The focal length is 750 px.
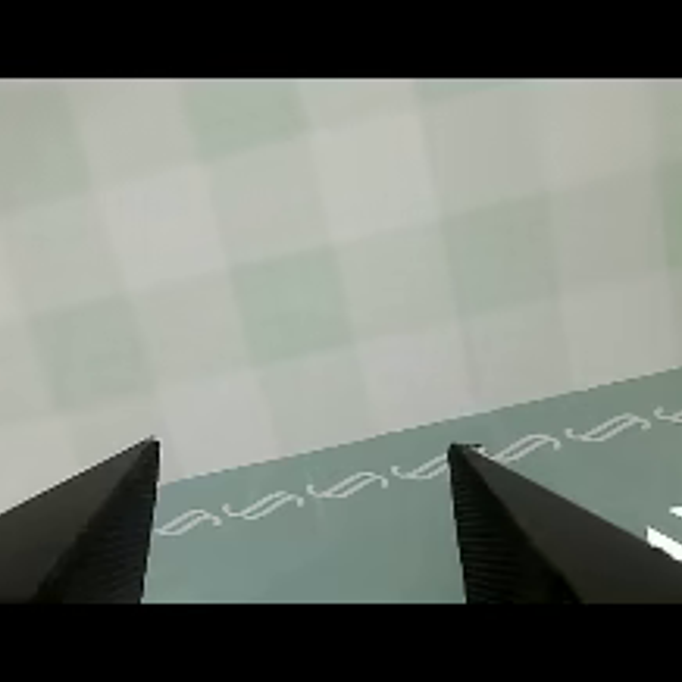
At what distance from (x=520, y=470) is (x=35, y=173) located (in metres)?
0.21

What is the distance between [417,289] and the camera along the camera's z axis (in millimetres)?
279

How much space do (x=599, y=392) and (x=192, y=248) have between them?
164 mm

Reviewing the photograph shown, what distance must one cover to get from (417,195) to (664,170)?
0.09 m

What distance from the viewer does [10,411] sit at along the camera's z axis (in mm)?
286

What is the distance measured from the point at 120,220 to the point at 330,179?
0.251ft

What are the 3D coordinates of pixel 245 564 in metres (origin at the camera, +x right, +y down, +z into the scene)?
(-0.040, 0.093, 0.310)

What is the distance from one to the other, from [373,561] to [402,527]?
0.02 metres

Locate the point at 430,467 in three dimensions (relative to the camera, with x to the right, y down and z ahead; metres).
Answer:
(0.035, 0.051, 0.300)

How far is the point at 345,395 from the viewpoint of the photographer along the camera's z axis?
0.29m

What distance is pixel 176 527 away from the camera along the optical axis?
0.30 metres

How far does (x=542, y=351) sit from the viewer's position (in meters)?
0.29

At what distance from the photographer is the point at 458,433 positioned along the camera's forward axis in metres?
0.30

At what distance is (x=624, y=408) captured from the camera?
29.6cm

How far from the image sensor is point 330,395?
29.0cm

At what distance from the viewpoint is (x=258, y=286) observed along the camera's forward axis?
0.28 m

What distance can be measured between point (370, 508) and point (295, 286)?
0.10m

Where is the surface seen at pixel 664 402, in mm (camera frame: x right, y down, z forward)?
(126, 24, 296)
